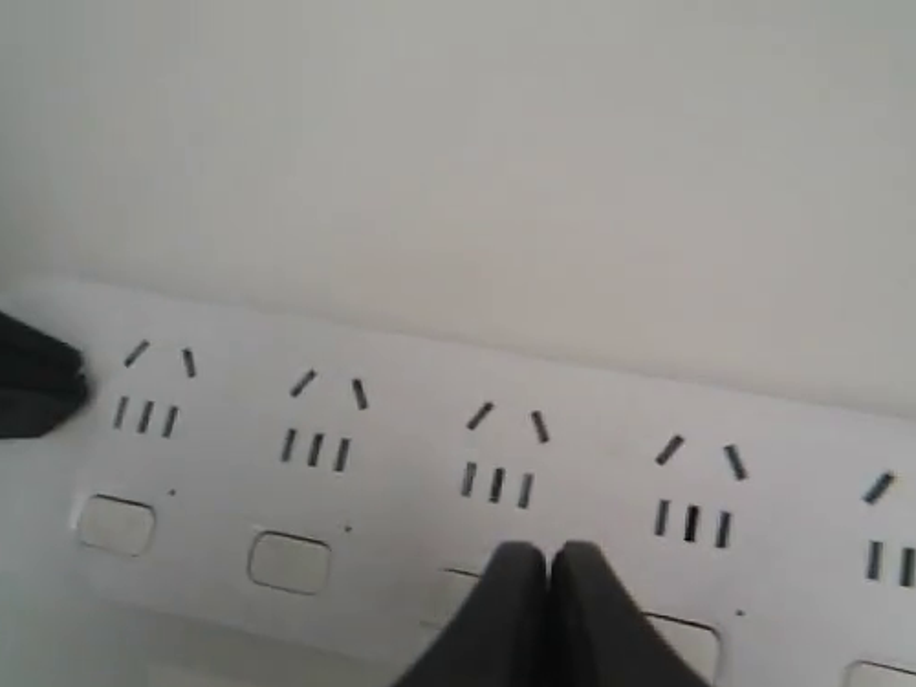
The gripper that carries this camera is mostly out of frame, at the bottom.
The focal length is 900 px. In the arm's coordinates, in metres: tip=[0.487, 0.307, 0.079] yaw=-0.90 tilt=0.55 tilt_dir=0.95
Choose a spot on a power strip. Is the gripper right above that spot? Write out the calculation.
Power strip: pixel (303, 480)
Spot straight below the gripper: (602, 609)
Offset right in the picture ≈ -0.068 m
Offset up in the picture ≈ 0.028 m
Picture right, in the arm's axes = (cos(yaw), sin(yaw)) = (cos(-0.90), sin(-0.90)) = (0.622, -0.783)
Picture up, in the arm's axes = (-sin(yaw), cos(yaw)) = (0.783, 0.622)
Move = offset right · picture right + offset up · picture up = -0.068 · (0.622, -0.783) + 0.028 · (0.783, 0.622) = (-0.020, 0.071) m
New position = tip + move = (0.487, 0.307) + (-0.020, 0.071) = (0.467, 0.378) m
Distance to move = √((-0.020)² + 0.071²) = 0.074 m
Lined up (within 0.02 m)? 0.074 ≥ 0.02, so no
